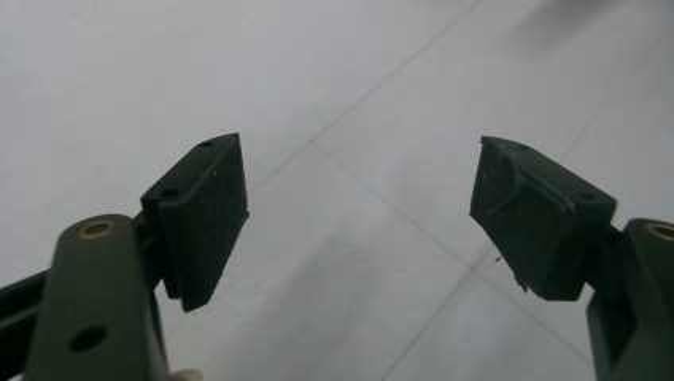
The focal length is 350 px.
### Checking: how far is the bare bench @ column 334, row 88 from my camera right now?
Looks like 7.3 in.

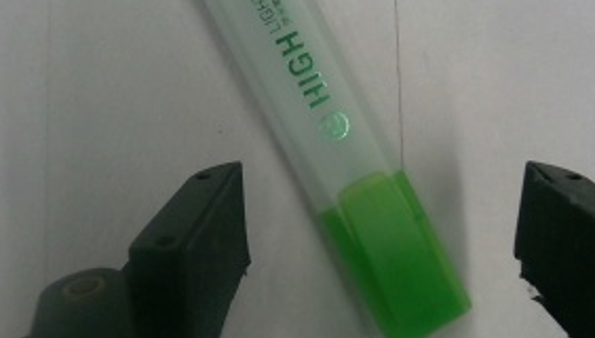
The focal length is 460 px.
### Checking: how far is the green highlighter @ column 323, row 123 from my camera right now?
Looks like 4.4 in.

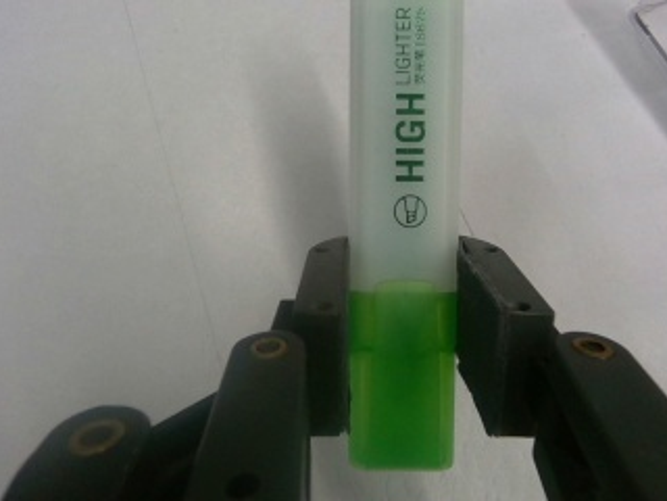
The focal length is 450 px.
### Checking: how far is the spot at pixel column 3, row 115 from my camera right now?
Looks like 6.6 in.

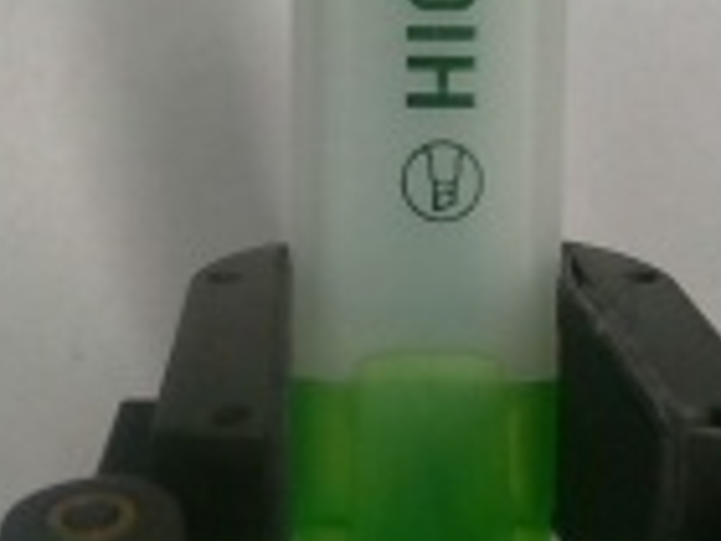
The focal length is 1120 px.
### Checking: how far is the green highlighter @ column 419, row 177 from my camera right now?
Looks like 3.3 in.

